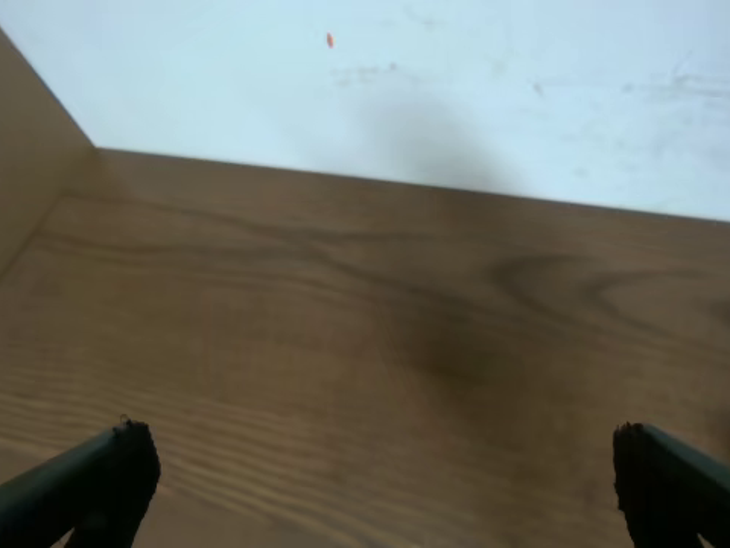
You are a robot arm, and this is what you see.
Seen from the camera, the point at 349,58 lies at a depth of 42.5 centimeters.
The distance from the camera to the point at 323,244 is 51.1 centimeters.
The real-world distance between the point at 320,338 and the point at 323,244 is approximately 10.6 centimeters.
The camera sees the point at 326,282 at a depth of 48.6 centimeters.
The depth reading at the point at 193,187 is 57.4 centimeters.
